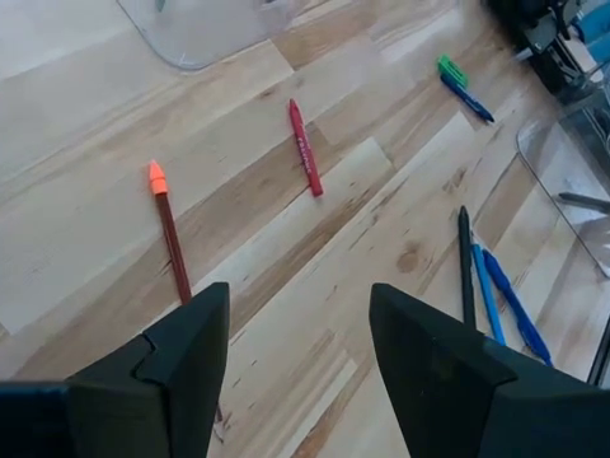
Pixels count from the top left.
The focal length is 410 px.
**Of the red crayon located at (308, 159) or the pencil located at (468, 307), which would a left-moving sweep hit last?**
the red crayon

**Which side of the pencil located at (468, 307) is its near side to the gripper, right or left, as the camera sees it?**
left

